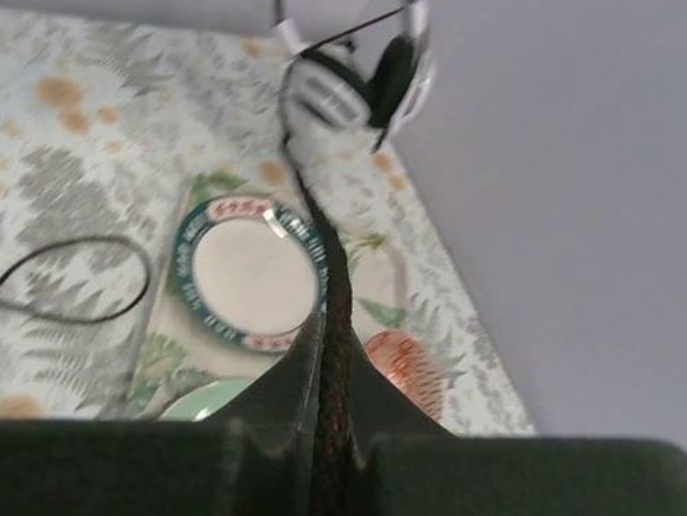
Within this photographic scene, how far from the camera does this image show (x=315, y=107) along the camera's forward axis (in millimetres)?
590

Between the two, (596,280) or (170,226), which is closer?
(170,226)

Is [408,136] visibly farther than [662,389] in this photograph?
Yes

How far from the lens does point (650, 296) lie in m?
0.643

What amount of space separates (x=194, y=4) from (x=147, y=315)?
1.562 ft

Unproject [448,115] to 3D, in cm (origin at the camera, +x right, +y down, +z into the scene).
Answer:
(16.0, -21.6, 83.2)

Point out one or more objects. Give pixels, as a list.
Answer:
- thin black cable (335,286)

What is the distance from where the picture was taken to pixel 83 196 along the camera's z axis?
22.22 inches

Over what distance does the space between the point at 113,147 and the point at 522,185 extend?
1.729 ft

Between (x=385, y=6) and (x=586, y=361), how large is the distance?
2.066 ft

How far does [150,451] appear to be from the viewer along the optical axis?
0.106 ft

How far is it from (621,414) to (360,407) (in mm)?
712

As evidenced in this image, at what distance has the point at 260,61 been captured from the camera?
0.807m

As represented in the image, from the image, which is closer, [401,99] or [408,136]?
[401,99]

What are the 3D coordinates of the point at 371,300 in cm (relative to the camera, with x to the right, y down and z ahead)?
(3.5, 5.4, 69.7)

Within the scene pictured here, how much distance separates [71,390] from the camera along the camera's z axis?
47.4 cm

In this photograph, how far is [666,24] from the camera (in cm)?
59.6

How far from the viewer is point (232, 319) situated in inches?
22.46
